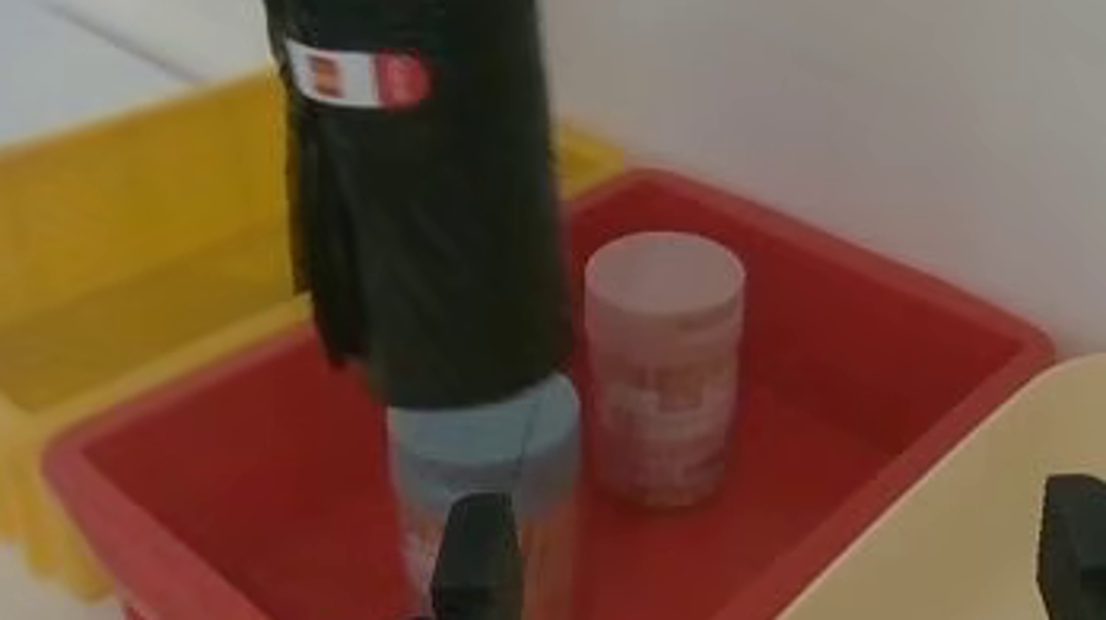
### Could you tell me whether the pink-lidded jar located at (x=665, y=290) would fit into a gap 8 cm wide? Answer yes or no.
yes

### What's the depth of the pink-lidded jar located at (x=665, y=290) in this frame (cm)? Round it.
38 cm

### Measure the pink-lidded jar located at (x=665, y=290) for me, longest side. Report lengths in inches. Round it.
3 in

